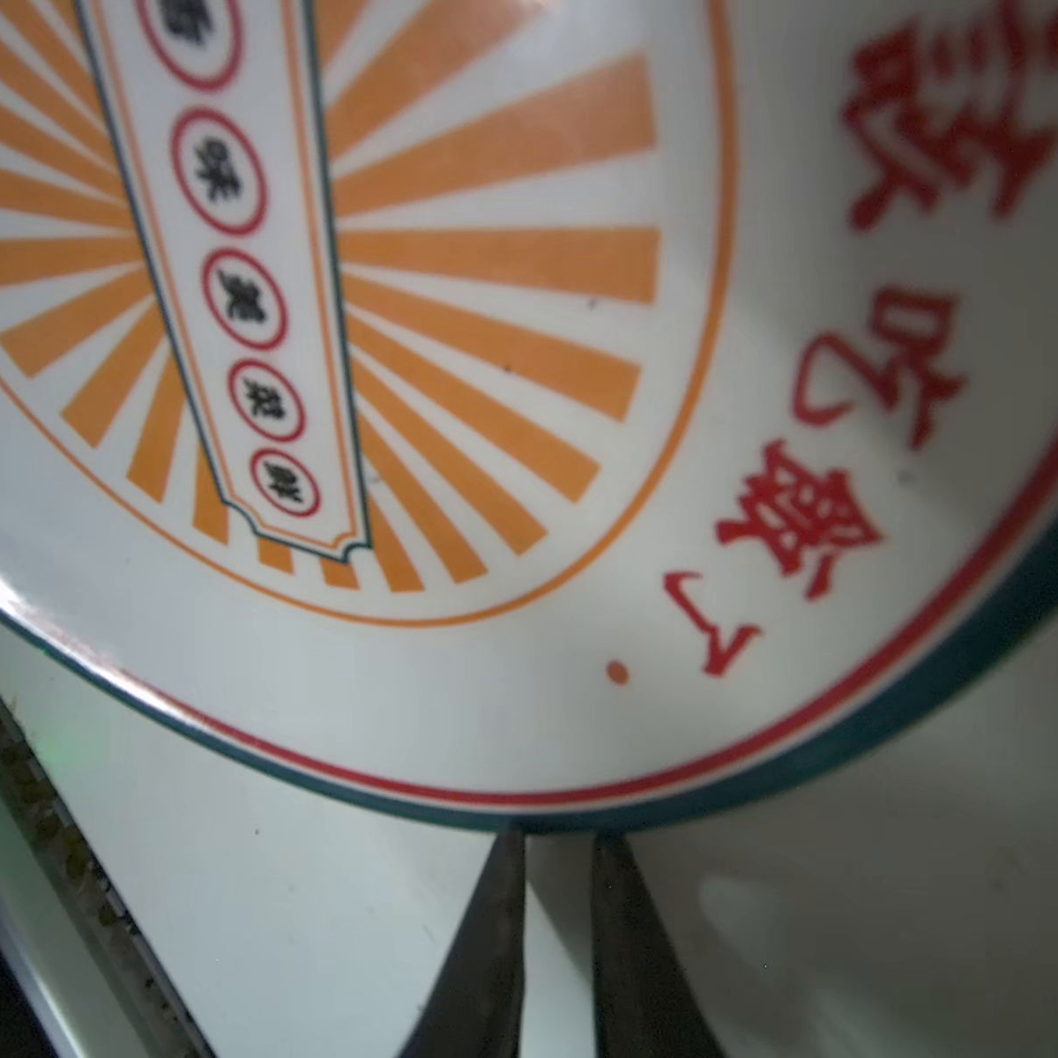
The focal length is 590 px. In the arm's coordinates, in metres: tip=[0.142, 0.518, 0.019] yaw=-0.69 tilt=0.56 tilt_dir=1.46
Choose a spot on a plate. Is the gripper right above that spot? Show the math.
Plate: pixel (529, 398)
Where the gripper would land: (555, 852)
Offset right in the image ≈ 0.004 m
Offset up in the image ≈ 0.064 m
Image right, in the arm's axes = (cos(yaw), sin(yaw)) = (cos(-0.69), sin(-0.69)) = (0.771, -0.637)
Image up, in the arm's axes = (-sin(yaw), cos(yaw)) = (0.637, 0.771)
Move = offset right × image right + offset up × image up = 0.004 × (0.771, -0.637) + 0.064 × (0.637, 0.771) = (0.044, 0.047) m
Goal = tip + move = (0.142, 0.518) + (0.044, 0.047) = (0.186, 0.565) m
Length of the move = √(0.044² + 0.047²) = 0.064 m
Lined up (within 0.02 m)? 0.064 ≥ 0.02, so no
